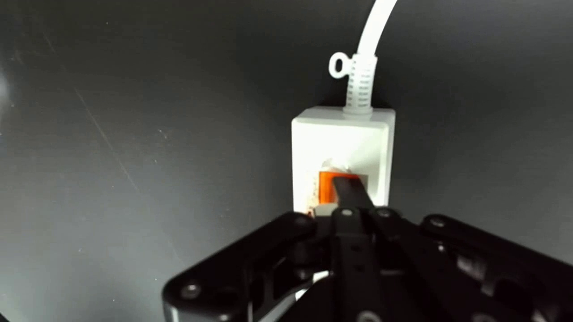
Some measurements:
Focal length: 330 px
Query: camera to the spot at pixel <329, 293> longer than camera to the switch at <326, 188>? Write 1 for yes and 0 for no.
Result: 0
